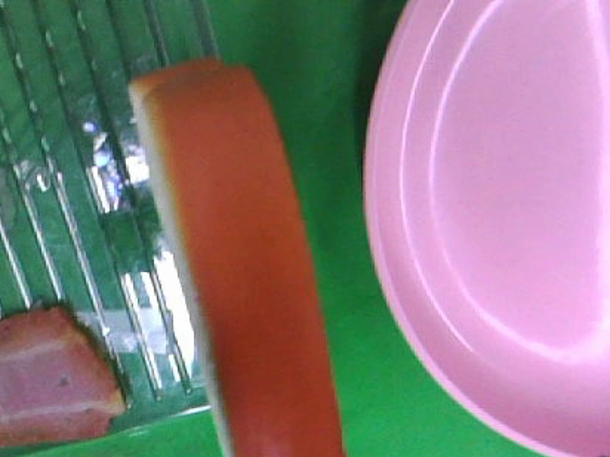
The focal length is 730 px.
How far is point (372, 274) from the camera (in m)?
0.257
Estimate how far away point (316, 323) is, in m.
0.120
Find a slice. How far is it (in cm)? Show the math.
Pixel: (221, 173)
Endpoints: (195, 324), (318, 291)
Span in the image = sqrt((318 - 195)^2 + (324 - 291)^2) = 127 px
Real span ≈ 2.1 cm
Distance from the camera = focal length * real span / span in the image = 730 * 2.1 / 127 = 12.1 cm
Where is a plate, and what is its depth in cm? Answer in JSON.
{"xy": [566, 163], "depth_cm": 24.4}
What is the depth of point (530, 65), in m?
0.233
